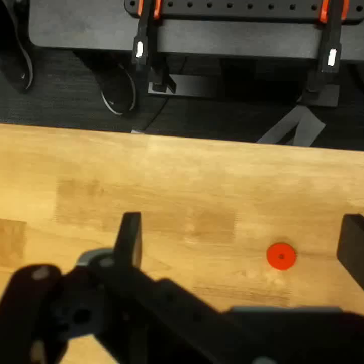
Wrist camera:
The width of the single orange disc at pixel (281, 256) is 4 cm.
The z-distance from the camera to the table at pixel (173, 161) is 52 cm.
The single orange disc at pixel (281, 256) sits 50 cm from the camera.
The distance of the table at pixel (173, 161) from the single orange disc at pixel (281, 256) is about 20 cm.
